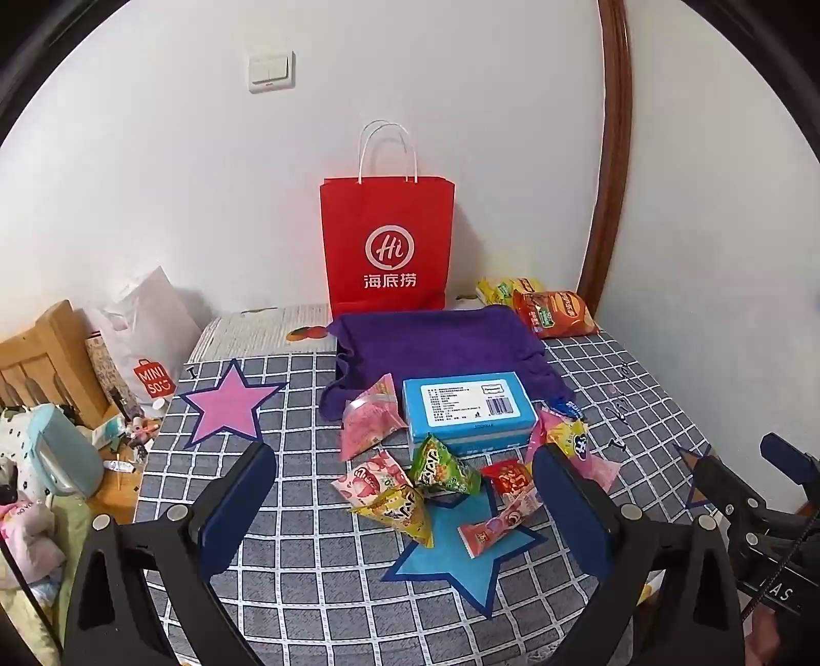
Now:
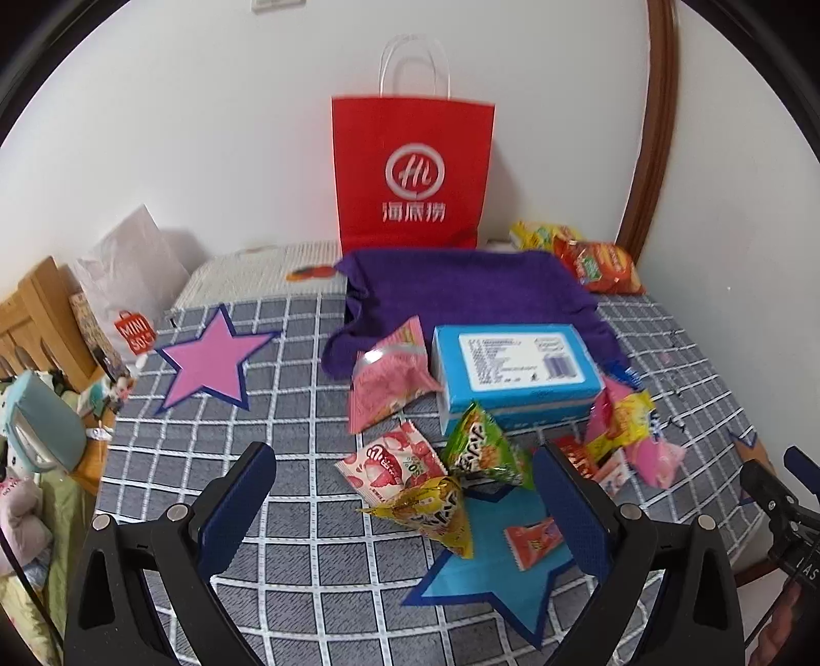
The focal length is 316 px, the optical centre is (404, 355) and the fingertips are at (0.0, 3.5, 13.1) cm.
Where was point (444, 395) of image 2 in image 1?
[409, 431]
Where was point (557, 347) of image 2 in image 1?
[499, 391]
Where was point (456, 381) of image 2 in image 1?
[418, 420]
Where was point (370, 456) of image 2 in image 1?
[356, 475]
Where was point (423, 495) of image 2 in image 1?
[391, 495]
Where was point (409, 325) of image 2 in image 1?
[384, 380]
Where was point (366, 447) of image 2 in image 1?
[353, 469]
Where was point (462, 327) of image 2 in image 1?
[424, 380]
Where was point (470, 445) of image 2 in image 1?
[427, 465]
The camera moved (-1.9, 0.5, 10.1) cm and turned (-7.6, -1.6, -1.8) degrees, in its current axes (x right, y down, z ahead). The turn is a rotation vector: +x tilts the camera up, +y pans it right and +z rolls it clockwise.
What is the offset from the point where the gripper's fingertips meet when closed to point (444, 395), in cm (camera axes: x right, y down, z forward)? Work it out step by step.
In image 1: (409, 431)
Lens distortion: small
Without the rotation = (409, 431) rotated by (7.6, 1.6, 1.8) degrees = (416, 388)
Parallax in x = 416 - 444 = -28 px
Pixels from centre = 416 - 404 = 12 px
Depth = (focal length * move right - pixels from centre * move ahead) / parallax = (316 * (-1.9) - 12 * 10.1) / (-28) = (-600.4 - 121.2) / (-28) = -721.6 / (-28) = 25.8 cm
Right of the camera = (x - centre x) * depth / focal length = (444 - 404) * 25.8 / 316 = 3.3 cm
Down from the camera = (y - centre y) * depth / focal length = (395 - 355) * 25.8 / 316 = 3.3 cm
From the fingertips = (right, down, depth) - fingertips = (3.3, 3.3, 25.8) - (0.0, 3.5, 13.1) = (3.3, -0.2, 12.7) cm
Between the fingers? no
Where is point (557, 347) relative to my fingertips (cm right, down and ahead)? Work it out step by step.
In image 1: (499, 391)
Lens distortion: too large to triangulate
Estimated depth ≈ 28.1 cm
Right of the camera ≈ 14.9 cm
Down from the camera ≈ -0.8 cm
From the fingertips = (right, down, depth) - fingertips = (14.9, -0.8, 28.1) - (0.0, 3.5, 13.1) = (14.9, -4.3, 15.0) cm
Between the fingers? no
